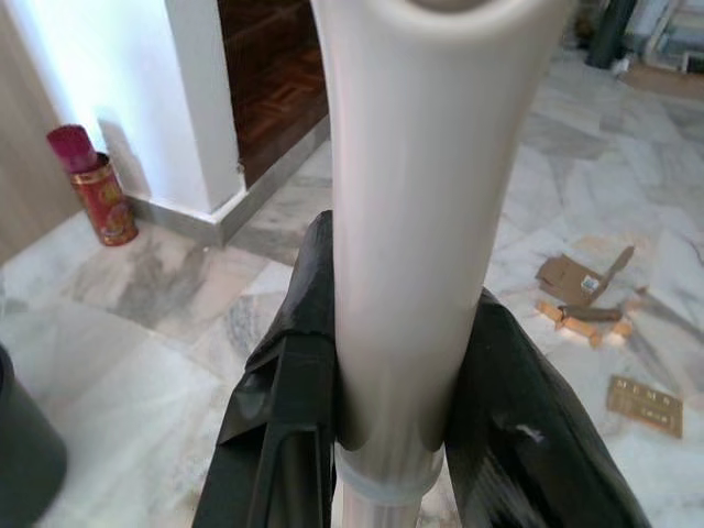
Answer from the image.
### What is the distance between the camera and point (402,391) (centimeters)? Round it.
7 centimeters

### For this photo, is point (130,143) or point (196,396) closer to the camera?
point (196,396)

### If I'm looking through this camera, how far away is point (189,132) (centimeters)? Round it.
98 centimeters

### Tell me the distance from the camera to point (424,345). Give it in centimeters. Round it.
6 centimeters

